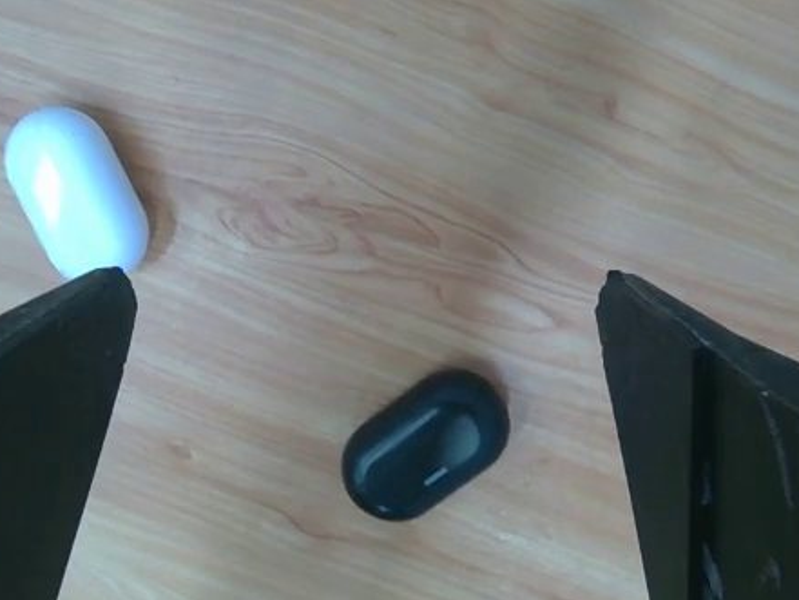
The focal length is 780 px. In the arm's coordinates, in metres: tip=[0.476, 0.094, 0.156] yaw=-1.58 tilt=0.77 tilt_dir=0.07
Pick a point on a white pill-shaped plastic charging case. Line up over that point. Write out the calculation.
White pill-shaped plastic charging case: at (69, 182)
Where the gripper would land: (404, 205)
Error right in the image ≈ -0.116 m
Error up in the image ≈ 0.011 m
Image right, in the arm's axes = (cos(yaw), sin(yaw)) = (cos(-1.58), sin(-1.58)) = (-0.009, -1.000)
Image up, in the arm's axes = (-sin(yaw), cos(yaw)) = (1.000, -0.009)
Move = error right × image right + error up × image up = -0.116 × (-0.009, -1.000) + 0.011 × (1.000, -0.009) = (0.012, 0.116) m
New position = tip + move = (0.476, 0.094) + (0.012, 0.116) = (0.488, 0.210) m
Length of the move = √(0.012² + 0.116²) = 0.117 m
Lined up already (within 0.02 m)? 0.117 ≥ 0.02, so no
